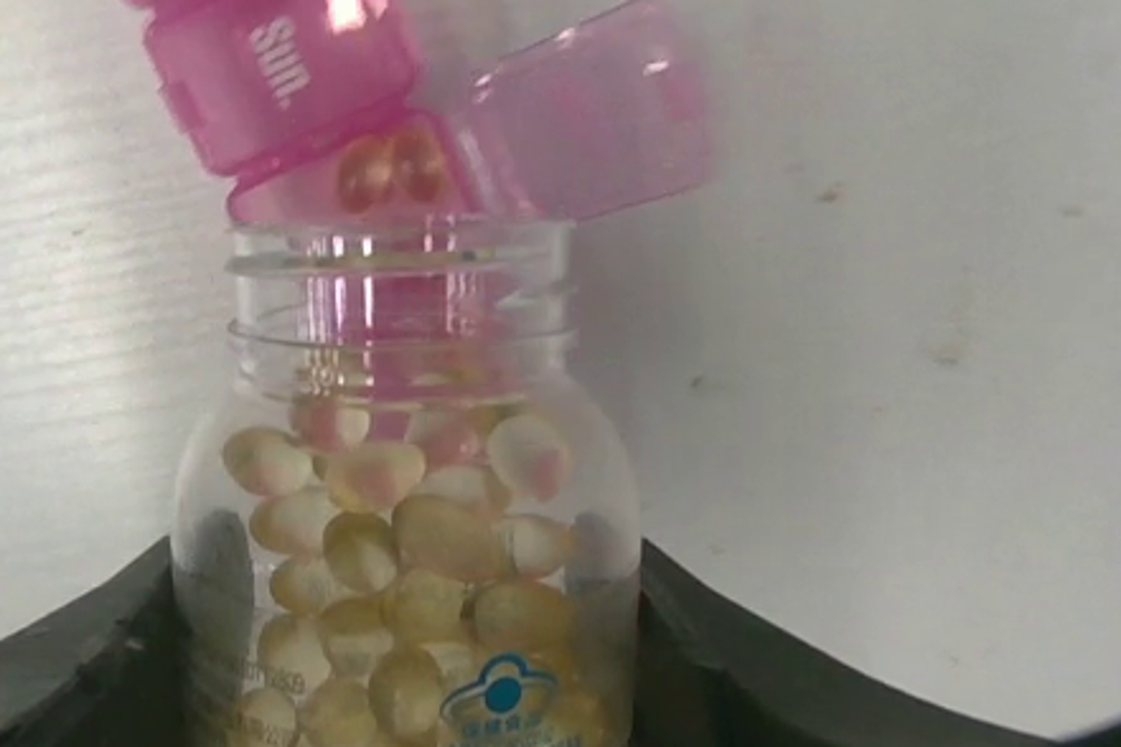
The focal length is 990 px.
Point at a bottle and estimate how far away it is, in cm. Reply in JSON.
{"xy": [407, 532], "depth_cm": 8.9}
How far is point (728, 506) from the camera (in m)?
0.20
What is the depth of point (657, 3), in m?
0.17
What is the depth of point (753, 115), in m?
0.18
